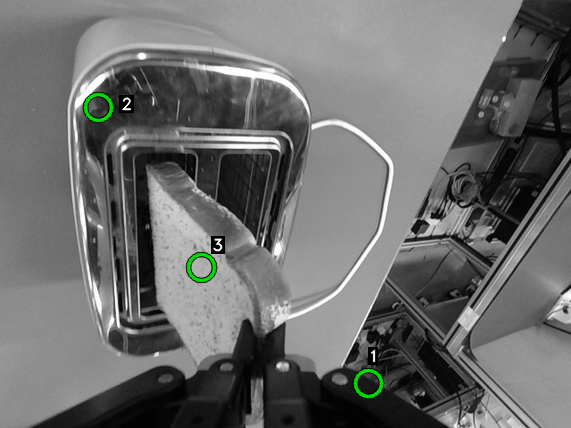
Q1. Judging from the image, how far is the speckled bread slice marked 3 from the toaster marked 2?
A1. 10.3 cm.

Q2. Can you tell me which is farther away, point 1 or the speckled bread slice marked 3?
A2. The speckled bread slice marked 3.

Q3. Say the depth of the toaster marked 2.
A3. 18.4 cm.

